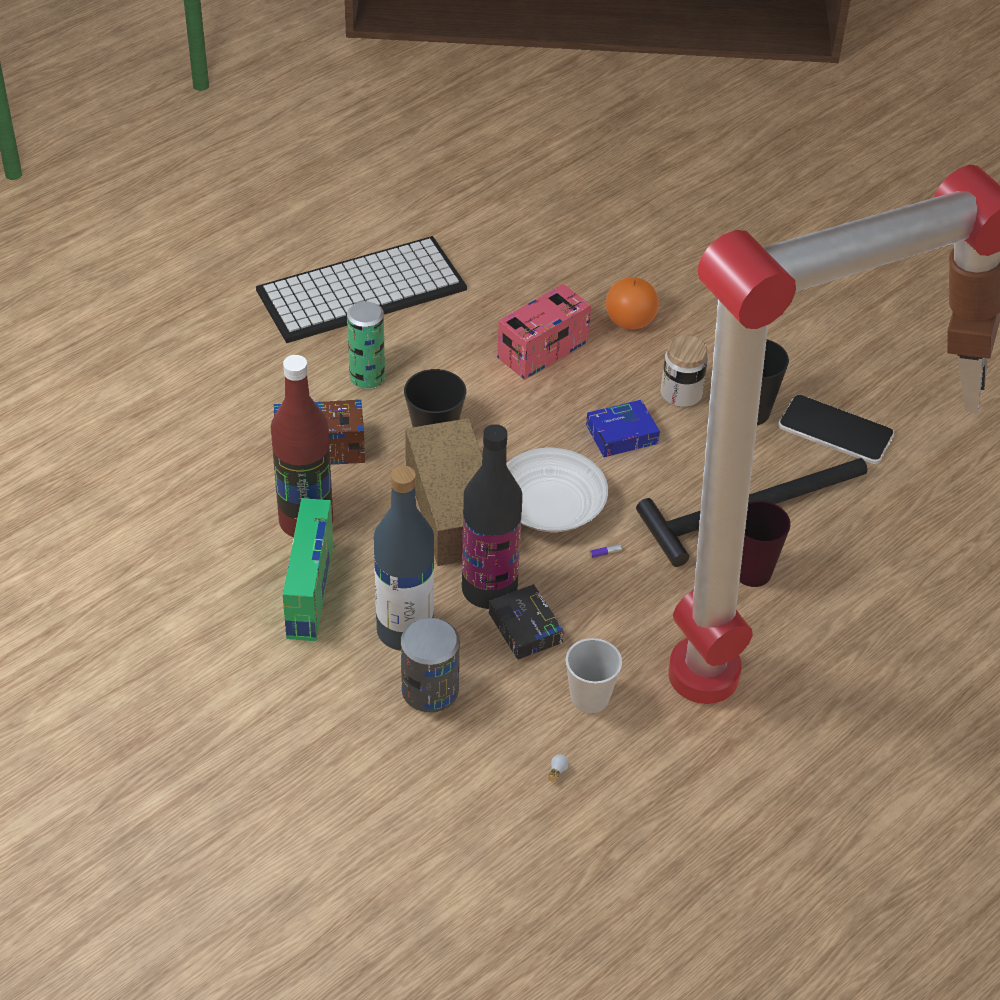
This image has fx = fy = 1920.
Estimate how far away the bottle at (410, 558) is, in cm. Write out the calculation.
True size ≈ 7.4 cm
Edge pixels: (374, 558), (433, 558)
Size in pixels = 433 − 374 = 59 px
Depth = focal length × true size / size in pixels = 1920 × 7.4 / 59 = 240.8 cm
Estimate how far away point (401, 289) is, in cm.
298.6
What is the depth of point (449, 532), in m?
2.586
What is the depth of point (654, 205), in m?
3.164
